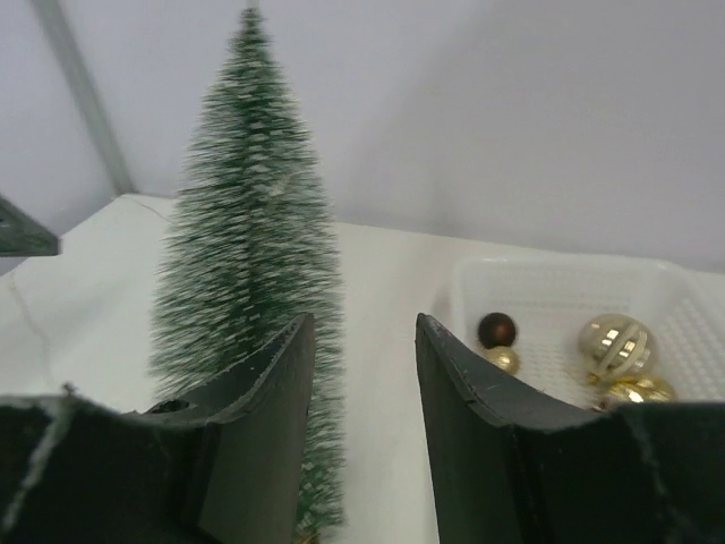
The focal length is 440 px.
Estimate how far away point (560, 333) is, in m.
0.542
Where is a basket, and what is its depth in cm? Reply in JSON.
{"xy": [552, 294], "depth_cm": 52.5}
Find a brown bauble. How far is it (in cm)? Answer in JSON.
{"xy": [496, 328], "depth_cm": 50.5}
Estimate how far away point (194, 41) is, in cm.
69.5
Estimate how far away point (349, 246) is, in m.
0.722
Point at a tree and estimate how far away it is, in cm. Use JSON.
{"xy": [250, 263], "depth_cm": 22.6}
